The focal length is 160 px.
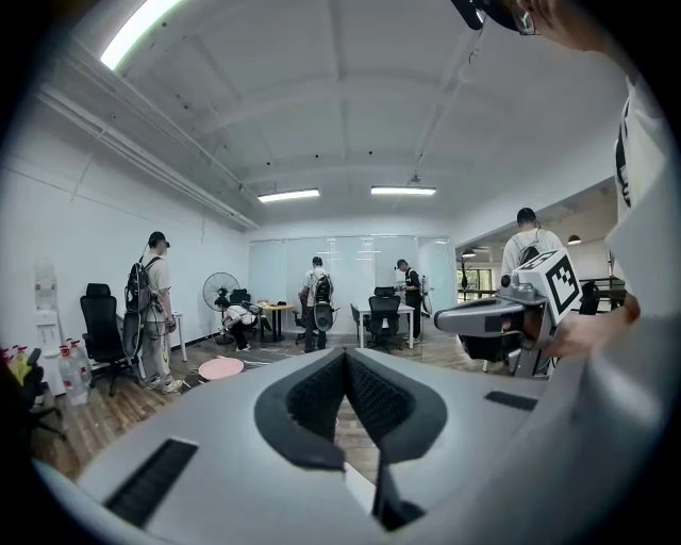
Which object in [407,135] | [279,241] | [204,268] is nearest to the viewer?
[407,135]

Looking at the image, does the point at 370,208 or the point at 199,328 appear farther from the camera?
the point at 370,208

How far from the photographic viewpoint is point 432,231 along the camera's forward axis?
3.56 metres

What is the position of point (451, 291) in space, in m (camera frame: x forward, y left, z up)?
(3.441, -2.688, -0.507)

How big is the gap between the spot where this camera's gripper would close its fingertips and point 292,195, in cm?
303.0

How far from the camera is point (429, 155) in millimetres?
2574

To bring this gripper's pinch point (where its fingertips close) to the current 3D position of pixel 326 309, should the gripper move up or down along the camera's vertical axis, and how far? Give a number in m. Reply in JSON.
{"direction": "down", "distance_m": 0.542}

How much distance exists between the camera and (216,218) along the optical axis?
2927 millimetres

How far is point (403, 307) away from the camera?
9.093ft

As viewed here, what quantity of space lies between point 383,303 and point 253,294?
319.2cm

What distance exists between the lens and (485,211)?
240.9 centimetres

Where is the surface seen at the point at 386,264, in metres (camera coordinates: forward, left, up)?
(3.605, -1.050, 0.134)

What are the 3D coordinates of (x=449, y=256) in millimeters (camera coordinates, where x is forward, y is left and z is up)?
(3496, -2659, 352)

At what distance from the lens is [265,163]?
9.301 feet

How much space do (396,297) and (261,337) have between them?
287.4cm

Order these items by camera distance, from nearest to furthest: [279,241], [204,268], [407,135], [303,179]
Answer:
1. [407,135]
2. [204,268]
3. [303,179]
4. [279,241]

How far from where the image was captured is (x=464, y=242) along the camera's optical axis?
124.84 inches

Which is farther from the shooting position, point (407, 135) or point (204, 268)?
point (204, 268)

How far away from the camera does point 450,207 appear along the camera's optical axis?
3.54 metres

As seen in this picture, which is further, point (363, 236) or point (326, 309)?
point (363, 236)

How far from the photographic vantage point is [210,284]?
2.64 m

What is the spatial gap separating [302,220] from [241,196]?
1.72 meters

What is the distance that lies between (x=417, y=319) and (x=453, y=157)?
11.159ft

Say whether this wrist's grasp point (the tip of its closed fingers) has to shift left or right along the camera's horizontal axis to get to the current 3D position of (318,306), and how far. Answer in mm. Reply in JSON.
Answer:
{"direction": "left", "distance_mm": 349}

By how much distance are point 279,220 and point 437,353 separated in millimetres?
4424

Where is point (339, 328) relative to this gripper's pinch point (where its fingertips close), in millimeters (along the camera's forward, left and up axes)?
(3447, 34, -1282)

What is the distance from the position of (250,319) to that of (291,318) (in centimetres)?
122.5
